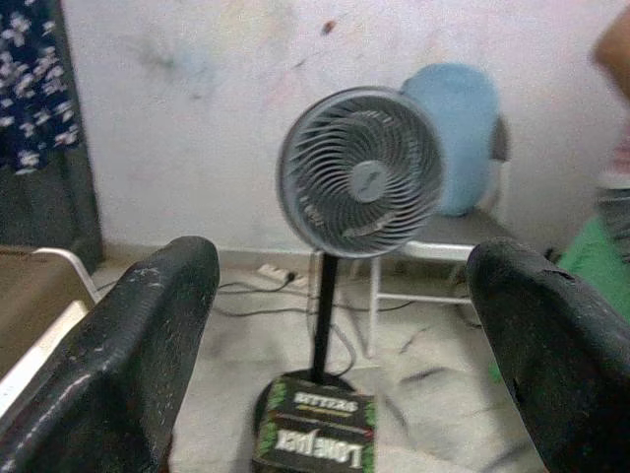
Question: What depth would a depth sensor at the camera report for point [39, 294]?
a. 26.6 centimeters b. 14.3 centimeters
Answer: a. 26.6 centimeters

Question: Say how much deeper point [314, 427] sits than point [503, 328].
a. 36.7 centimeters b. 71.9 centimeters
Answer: b. 71.9 centimeters

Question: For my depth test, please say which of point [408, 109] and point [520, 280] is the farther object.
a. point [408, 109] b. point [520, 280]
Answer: a. point [408, 109]

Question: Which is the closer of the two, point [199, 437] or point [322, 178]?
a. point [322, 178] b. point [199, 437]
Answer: a. point [322, 178]

